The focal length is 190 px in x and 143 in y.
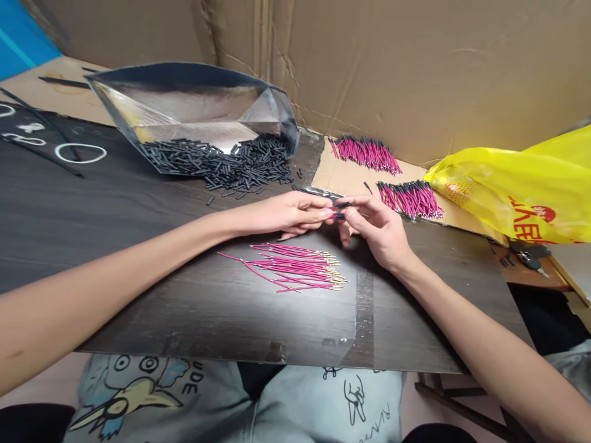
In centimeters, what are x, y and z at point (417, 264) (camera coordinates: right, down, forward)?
(14.5, 6.9, 21.1)

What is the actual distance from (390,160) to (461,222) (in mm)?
225

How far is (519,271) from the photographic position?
1.016 feet

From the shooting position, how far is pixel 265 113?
33.0 cm

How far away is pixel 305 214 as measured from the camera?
0.226 metres

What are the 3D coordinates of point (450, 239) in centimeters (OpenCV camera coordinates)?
(28.4, 4.5, 31.3)

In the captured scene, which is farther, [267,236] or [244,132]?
[244,132]

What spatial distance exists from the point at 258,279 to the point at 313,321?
8.5 centimetres

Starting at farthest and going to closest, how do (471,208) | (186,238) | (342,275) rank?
(471,208)
(342,275)
(186,238)

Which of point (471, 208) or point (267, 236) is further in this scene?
point (471, 208)

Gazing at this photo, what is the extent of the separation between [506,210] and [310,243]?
368mm

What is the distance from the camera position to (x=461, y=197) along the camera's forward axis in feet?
1.098

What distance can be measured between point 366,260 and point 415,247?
0.346 ft

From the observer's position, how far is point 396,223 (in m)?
0.223

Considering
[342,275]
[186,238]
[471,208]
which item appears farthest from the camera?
[471,208]

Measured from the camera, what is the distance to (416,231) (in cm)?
31.6

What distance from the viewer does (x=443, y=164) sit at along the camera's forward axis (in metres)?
0.383

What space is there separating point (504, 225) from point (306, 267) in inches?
14.81

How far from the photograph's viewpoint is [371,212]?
0.248 meters

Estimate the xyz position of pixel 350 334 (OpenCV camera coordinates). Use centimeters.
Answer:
(6.1, 16.7, 21.0)

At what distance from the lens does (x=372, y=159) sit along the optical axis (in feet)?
1.257

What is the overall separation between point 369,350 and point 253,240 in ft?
0.703

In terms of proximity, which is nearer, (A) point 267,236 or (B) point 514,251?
(A) point 267,236
